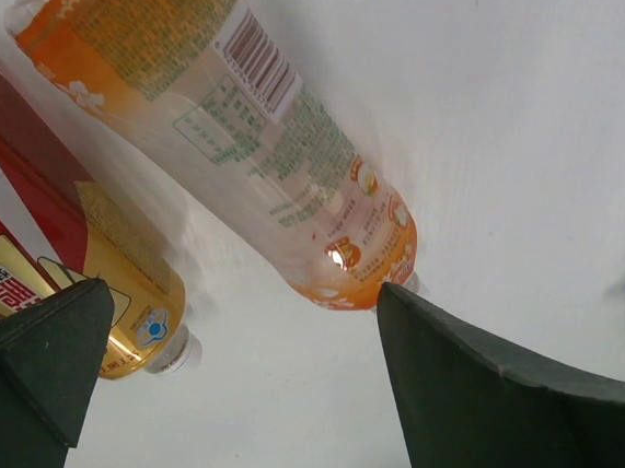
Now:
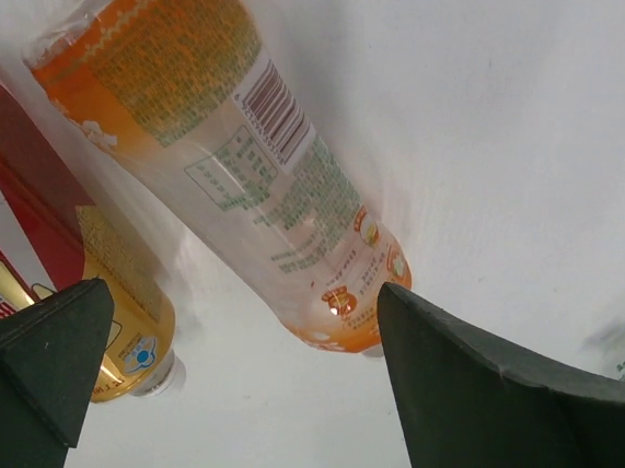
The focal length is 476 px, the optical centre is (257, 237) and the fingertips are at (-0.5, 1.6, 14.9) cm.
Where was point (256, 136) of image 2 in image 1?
[240, 84]
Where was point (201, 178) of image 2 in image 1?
[191, 132]
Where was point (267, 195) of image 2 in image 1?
[258, 144]
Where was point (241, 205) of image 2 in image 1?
[233, 157]
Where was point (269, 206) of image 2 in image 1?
[261, 156]
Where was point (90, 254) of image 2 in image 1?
[92, 226]
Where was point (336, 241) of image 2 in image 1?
[333, 190]
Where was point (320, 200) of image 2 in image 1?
[313, 149]
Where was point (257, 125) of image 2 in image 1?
[241, 73]
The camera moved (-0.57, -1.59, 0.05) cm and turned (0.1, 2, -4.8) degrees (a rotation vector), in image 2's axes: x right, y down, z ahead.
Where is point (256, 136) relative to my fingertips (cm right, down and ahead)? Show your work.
In image 1: (240, 84)
Lens distortion: small
Corrected for the turn = (240, 84) rotated by (-0.1, -2, 4.8) degrees = (236, 83)
Shift in y = 83 − 136 = -53 px
Pixels from centre = 83 − 237 = -154 px
Depth = (focal length × move down − pixels from centre × move ahead) / shift = (476 × (-1.59) − (-154) × 0.05) / (-53) = (-756.84 − (-7.7)) / (-53) = -749.14 / (-53) = 14.1 cm
Right of the camera = (x − centre x) × depth / focal length = (256 − 257) × 14.1 / 476 = 0.0 cm
Down from the camera = (y − centre y) × depth / focal length = (136 − 237) × 14.1 / 476 = -3.0 cm
From the fingertips = (right, down, depth) − fingertips = (0.0, -3.0, 14.1) − (-0.5, 1.6, 14.9) = (0.5, -4.6, -0.8) cm
Would the fingertips close on that exact spot? no
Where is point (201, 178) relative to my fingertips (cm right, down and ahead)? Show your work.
In image 1: (191, 132)
Lens distortion: small
Corrected for the turn = (191, 132) rotated by (-0.1, -2, 4.8) degrees = (183, 126)
Shift in y = 126 − 178 = -52 px
Pixels from centre = 126 − 237 = -111 px
Depth = (focal length × move down − pixels from centre × move ahead) / shift = (476 × (-1.59) − (-111) × 0.05) / (-52) = (-756.84 − (-5.55)) / (-52) = -751.29 / (-52) = 14.4 cm
Right of the camera = (x − centre x) × depth / focal length = (201 − 257) × 14.4 / 476 = -1.7 cm
Down from the camera = (y − centre y) × depth / focal length = (178 − 237) × 14.4 / 476 = -1.8 cm
From the fingertips = (right, down, depth) − fingertips = (-1.7, -1.8, 14.4) − (-0.5, 1.6, 14.9) = (-1.2, -3.4, -0.5) cm
Would the fingertips close on that exact spot? no
